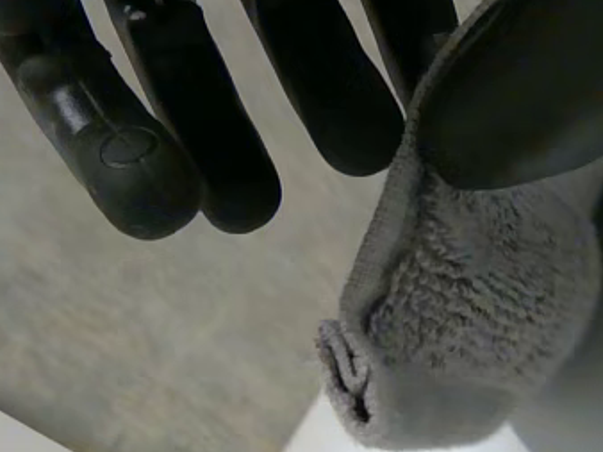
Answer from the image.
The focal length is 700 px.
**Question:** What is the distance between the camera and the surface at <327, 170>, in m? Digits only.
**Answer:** 0.654

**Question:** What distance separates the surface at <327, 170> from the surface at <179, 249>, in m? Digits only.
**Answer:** 0.154

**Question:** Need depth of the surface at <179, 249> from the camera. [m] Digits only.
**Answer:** 0.650

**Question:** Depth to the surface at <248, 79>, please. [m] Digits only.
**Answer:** 0.645

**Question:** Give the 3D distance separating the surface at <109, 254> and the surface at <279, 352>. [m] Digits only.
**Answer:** 0.180

